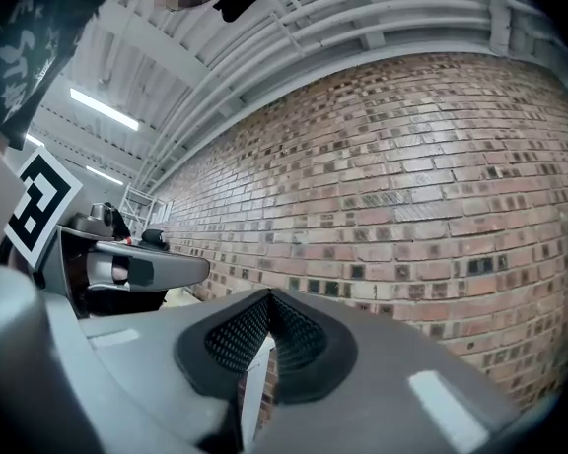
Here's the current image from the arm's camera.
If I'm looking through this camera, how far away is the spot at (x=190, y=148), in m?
That's 1.92 m.
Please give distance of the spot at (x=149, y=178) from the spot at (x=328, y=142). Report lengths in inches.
Approximately 169 in.
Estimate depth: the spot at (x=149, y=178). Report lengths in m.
Roughly 2.82 m.
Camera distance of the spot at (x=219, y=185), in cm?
Around 102 cm.
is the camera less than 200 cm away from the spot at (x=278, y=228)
Yes
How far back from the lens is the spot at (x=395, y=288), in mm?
About 367 mm from the camera.
